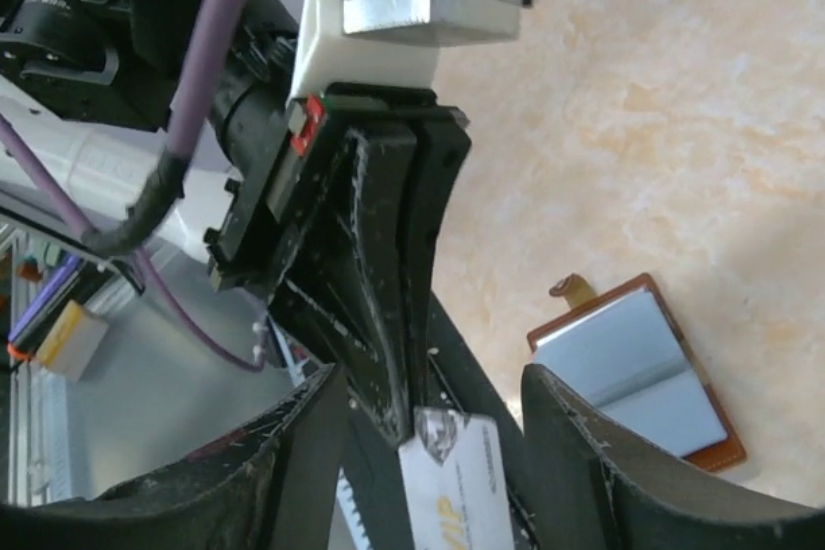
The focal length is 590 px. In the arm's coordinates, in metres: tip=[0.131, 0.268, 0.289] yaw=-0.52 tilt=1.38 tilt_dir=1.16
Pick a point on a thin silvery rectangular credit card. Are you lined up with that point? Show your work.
Thin silvery rectangular credit card: at (450, 457)
Spot straight below the gripper: (660, 506)
Gap right in the image ~ -0.034 m
Gap up in the image ~ -0.005 m (as if seen from straight overhead; perspective puts the point's pixel above the landing spot)
Image right, in the arm's axes = (cos(yaw), sin(yaw)) = (cos(-0.52), sin(-0.52)) = (0.868, -0.497)
Image up, in the arm's axes = (-sin(yaw), cos(yaw)) = (0.497, 0.868)
Move = gap right * image right + gap up * image up = -0.034 * (0.868, -0.497) + (-0.005) * (0.497, 0.868) = (-0.032, 0.013) m
Target = tip + move = (0.131, 0.268) + (-0.032, 0.013) = (0.099, 0.281) m
Distance to move = sqrt((-0.032)**2 + 0.013**2) = 0.035 m
Lined up (within 0.02 m)? 0.035 >= 0.02, so no
